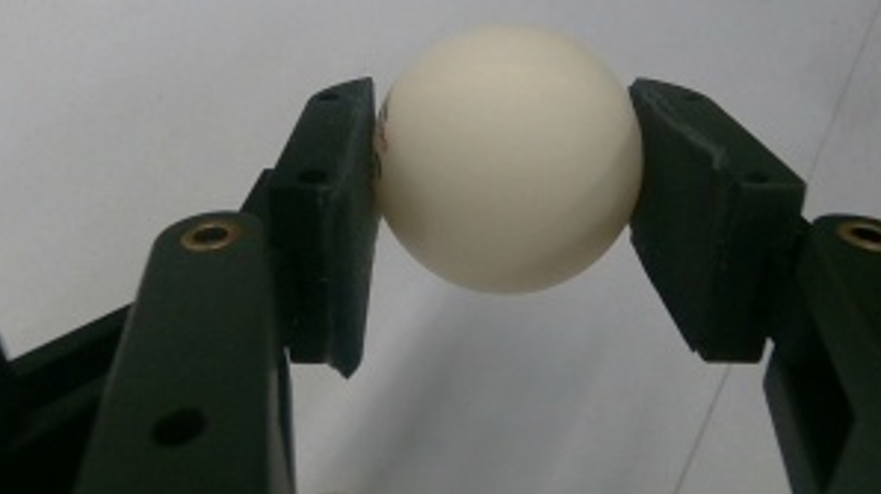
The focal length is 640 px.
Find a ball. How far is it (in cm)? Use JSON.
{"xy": [512, 155], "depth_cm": 9.8}
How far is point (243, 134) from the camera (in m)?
0.177
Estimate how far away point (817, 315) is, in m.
0.071
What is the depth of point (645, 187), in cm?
10.7
